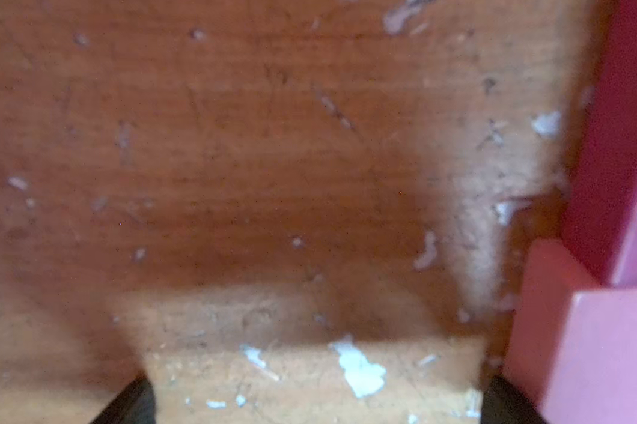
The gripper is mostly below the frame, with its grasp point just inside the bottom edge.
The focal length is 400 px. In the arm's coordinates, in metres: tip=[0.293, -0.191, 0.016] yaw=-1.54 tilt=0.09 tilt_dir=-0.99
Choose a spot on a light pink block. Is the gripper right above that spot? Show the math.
Light pink block: at (609, 359)
Spot straight below the gripper: (317, 392)
Gap right in the picture ≈ 0.055 m
Gap up in the picture ≈ 0.022 m
Picture right, in the arm's axes = (cos(yaw), sin(yaw)) = (cos(-1.54), sin(-1.54)) = (0.031, -1.000)
Picture up, in the arm's axes = (-sin(yaw), cos(yaw)) = (1.000, 0.031)
Move = gap right × picture right + gap up × picture up = 0.055 × (0.031, -1.000) + 0.022 × (1.000, 0.031) = (0.024, -0.054) m
Target = tip + move = (0.293, -0.191) + (0.024, -0.054) = (0.317, -0.245) m
Length of the move = √(0.024² + (-0.054)²) = 0.059 m
Lined up (within 0.02 m)? 0.059 ≥ 0.02, so no
